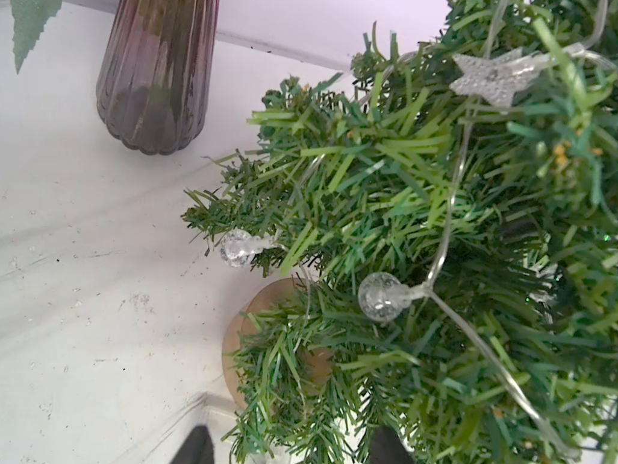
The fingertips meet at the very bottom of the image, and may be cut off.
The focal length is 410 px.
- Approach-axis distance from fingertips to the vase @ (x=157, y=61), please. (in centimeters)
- approximately 27.0 centimetres
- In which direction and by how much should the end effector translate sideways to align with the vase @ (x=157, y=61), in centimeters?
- left 11.0 centimetres
